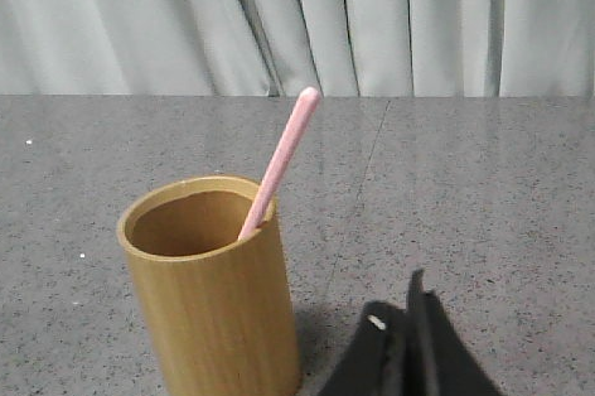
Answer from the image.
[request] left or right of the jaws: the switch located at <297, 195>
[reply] Not in view.
[request] Where in the image do you see the chopstick, and how far from the camera (in cm)?
[reply] <280, 157>, 29.0 centimetres
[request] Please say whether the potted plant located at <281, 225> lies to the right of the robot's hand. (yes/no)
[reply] Potted plant not visible.
